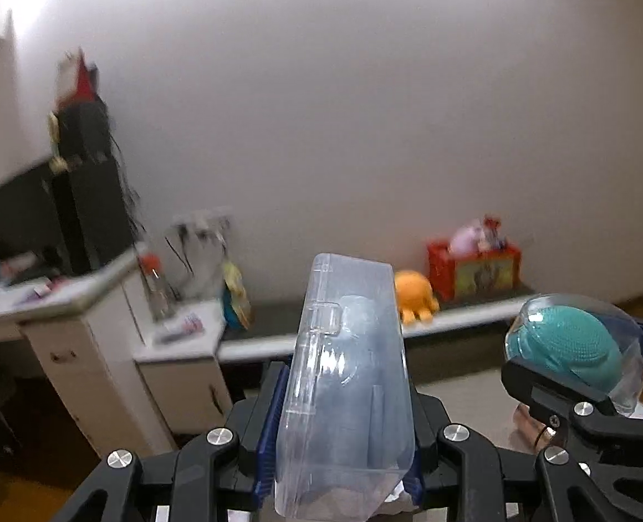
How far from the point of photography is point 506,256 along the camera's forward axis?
1.12m

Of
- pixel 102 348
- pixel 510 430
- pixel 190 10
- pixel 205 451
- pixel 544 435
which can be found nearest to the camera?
pixel 205 451

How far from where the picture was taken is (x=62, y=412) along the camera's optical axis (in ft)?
4.20

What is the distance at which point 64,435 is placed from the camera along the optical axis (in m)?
1.13

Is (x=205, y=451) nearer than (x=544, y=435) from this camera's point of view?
Yes

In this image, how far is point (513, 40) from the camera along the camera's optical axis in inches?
41.63

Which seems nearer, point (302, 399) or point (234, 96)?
point (302, 399)

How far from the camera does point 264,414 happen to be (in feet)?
0.27

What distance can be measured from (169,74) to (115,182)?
448 mm

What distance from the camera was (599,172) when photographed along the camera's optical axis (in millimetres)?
1242

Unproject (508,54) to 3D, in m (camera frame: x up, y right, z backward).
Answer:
(0.884, 0.766, -1.079)

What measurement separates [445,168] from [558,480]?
1.32m

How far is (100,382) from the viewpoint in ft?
2.71

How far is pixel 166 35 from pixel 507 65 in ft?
4.47

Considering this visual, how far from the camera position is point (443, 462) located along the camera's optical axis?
6.8 cm

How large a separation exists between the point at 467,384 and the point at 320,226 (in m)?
0.99

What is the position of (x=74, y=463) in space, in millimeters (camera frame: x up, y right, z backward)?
(-832, -1070, -971)
